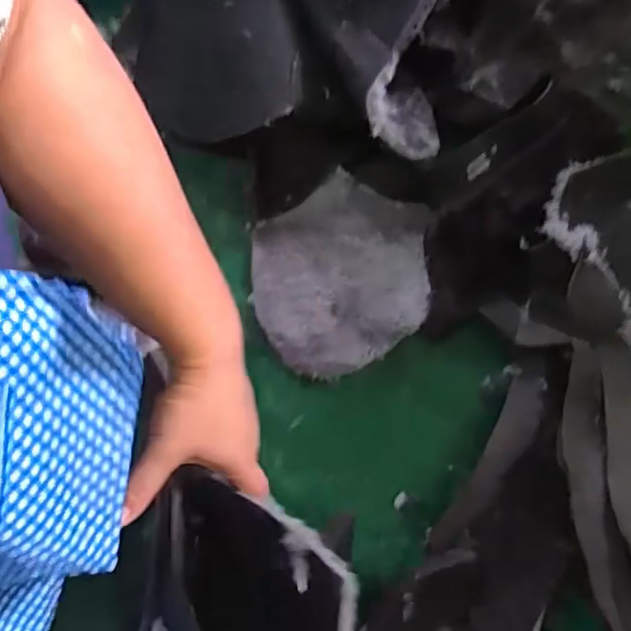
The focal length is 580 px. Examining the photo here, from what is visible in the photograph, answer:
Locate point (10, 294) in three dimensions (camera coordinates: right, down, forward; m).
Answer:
(-0.126, -0.009, 0.239)

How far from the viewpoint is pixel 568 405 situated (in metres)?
0.467

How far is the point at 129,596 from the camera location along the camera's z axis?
51.8cm

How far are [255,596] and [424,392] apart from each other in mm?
247

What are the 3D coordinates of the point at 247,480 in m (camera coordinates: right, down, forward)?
(-0.044, 0.108, 0.380)

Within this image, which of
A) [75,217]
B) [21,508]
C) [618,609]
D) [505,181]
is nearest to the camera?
[21,508]

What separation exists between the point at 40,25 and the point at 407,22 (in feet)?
0.886

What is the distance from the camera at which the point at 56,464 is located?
0.270 metres

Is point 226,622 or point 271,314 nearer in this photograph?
point 226,622

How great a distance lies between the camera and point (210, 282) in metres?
0.329

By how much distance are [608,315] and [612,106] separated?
0.848ft

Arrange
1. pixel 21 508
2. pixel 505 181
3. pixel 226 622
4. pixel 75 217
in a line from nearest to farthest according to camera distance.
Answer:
pixel 21 508
pixel 75 217
pixel 226 622
pixel 505 181

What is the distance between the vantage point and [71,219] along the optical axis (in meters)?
0.292

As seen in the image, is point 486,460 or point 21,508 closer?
point 21,508

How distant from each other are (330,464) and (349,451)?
0.072ft

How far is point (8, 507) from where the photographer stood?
25.2 cm

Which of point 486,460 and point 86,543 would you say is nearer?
point 86,543

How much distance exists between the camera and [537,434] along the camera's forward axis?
515mm

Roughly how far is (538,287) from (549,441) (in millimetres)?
136

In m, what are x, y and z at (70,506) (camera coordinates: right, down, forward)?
(-0.118, 0.092, 0.281)

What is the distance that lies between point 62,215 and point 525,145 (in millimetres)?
386

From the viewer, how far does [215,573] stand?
40.8 centimetres

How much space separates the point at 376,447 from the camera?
0.547 metres
